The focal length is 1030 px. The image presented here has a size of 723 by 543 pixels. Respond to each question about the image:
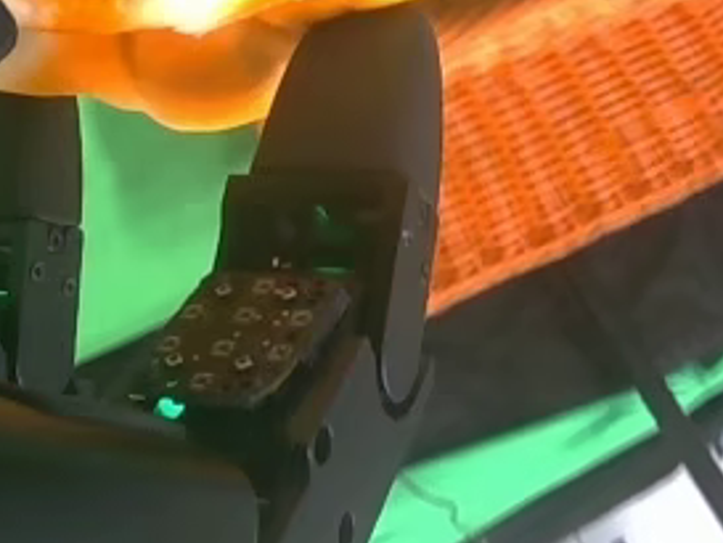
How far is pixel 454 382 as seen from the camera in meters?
0.918

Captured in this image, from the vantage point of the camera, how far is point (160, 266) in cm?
44.7

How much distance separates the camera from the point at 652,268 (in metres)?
0.977

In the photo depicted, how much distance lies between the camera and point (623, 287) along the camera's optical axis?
0.969 m

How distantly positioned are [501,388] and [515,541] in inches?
14.78

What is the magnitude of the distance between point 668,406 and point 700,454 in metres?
0.045

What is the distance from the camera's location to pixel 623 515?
1.501m

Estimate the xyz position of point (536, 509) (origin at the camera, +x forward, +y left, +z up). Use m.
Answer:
(1.162, -0.188, -0.259)

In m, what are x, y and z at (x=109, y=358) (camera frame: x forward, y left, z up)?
(0.504, 0.124, -0.043)

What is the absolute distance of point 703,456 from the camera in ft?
2.914

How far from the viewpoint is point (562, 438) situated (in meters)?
0.947

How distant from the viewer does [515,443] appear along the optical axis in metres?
0.911

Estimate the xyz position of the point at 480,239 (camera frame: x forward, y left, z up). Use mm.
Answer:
(427, -48, 13)

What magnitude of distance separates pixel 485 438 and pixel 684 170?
0.481 meters

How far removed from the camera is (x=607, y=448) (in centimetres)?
105.9
